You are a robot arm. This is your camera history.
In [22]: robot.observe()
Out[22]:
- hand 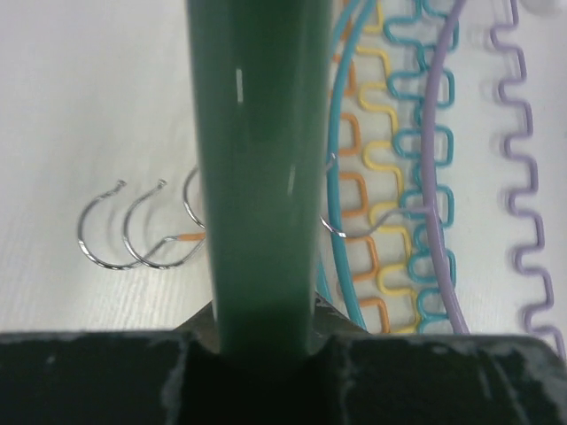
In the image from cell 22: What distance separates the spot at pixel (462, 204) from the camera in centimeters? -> ~30.9 cm
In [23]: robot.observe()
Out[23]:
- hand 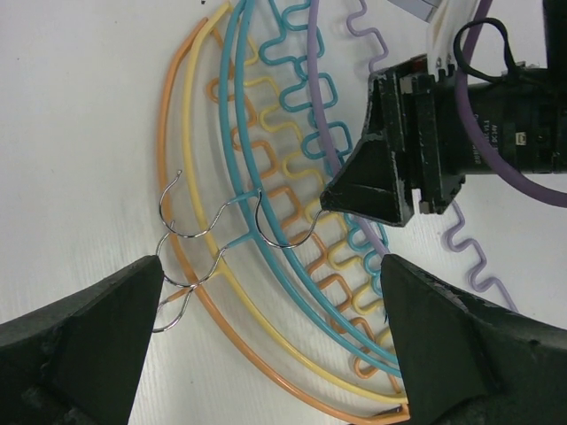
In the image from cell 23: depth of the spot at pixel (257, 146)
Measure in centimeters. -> ~35.0 cm
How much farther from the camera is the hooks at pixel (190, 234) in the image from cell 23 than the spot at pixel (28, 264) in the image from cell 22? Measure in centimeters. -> 8.4 cm
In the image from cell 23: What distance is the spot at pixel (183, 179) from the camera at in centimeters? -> ~33.1 cm
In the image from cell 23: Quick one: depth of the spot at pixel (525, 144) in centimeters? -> ~20.9 cm
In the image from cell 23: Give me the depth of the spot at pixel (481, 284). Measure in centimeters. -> ~39.6 cm
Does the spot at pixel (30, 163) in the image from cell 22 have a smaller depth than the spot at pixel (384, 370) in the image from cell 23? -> yep
